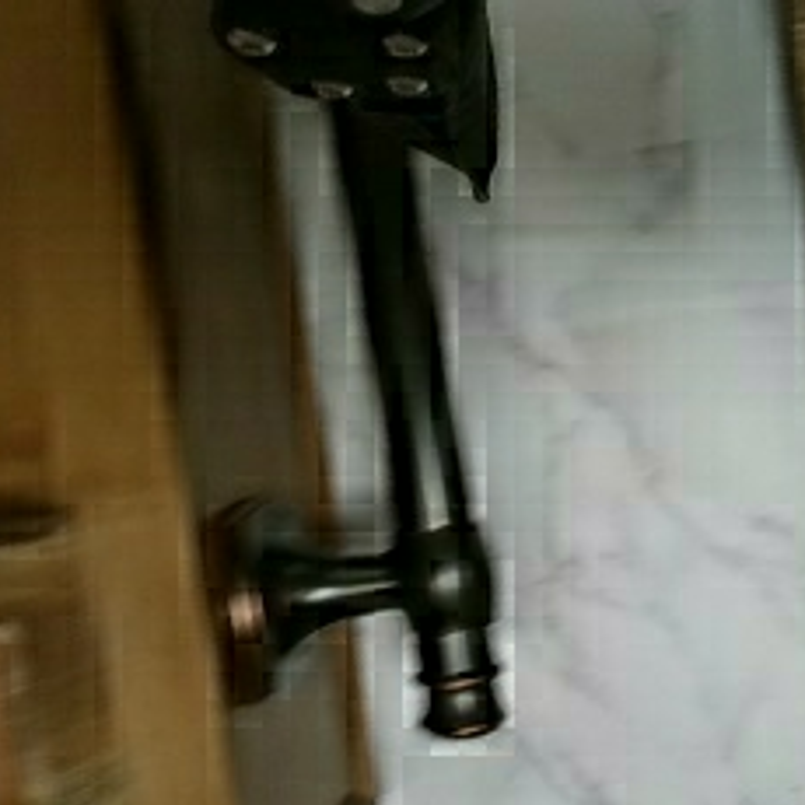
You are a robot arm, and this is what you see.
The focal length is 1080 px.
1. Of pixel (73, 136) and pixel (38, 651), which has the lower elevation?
Pixel (73, 136)
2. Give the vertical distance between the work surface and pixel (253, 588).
97 mm
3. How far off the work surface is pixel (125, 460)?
128 mm
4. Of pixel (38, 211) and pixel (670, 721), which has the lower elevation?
Pixel (670, 721)
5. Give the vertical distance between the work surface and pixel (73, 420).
128 mm
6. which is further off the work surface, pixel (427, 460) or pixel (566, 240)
Pixel (427, 460)
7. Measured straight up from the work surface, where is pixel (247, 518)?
88 mm
